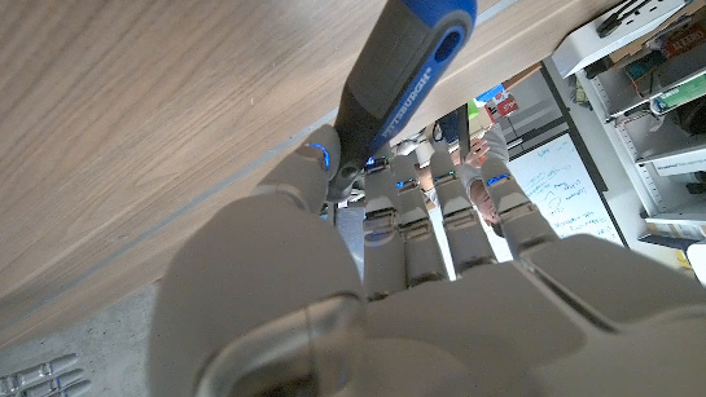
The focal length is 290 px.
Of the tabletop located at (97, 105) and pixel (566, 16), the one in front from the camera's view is the tabletop located at (97, 105).
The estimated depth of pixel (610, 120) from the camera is 68.6 inches.
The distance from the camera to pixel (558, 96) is 70.6 inches.
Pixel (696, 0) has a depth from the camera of 43.9 inches.
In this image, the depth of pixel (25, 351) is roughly 28.9 inches.
